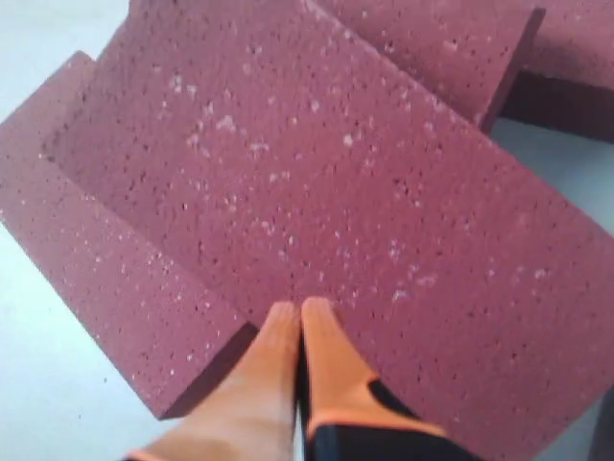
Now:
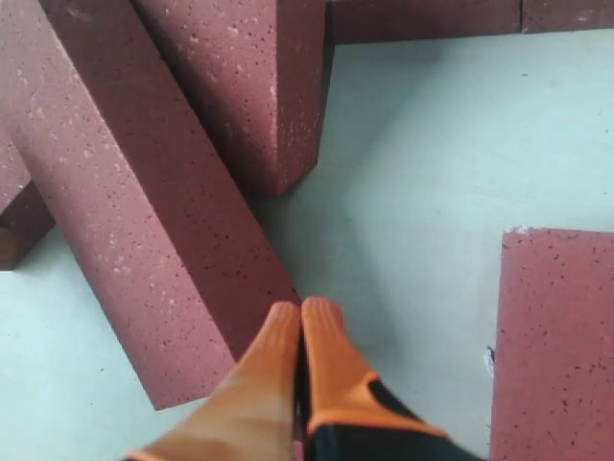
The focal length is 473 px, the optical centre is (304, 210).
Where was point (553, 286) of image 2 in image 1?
out of view
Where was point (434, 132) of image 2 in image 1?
hidden
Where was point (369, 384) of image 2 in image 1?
on the gripper
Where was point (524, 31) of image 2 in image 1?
out of view
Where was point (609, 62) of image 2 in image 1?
out of view
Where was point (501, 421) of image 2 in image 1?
out of view
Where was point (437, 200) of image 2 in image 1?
hidden
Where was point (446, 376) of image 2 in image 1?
out of view
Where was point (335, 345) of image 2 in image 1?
on the gripper
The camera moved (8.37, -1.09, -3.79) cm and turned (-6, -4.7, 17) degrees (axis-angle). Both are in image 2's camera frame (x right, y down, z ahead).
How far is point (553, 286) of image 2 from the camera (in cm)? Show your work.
Match in image 1: out of view, so can't triangulate
Estimated depth ≈ 21.0 cm
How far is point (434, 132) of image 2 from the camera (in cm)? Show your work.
Match in image 1: hidden, so can't triangulate
Estimated depth ≈ 29.0 cm
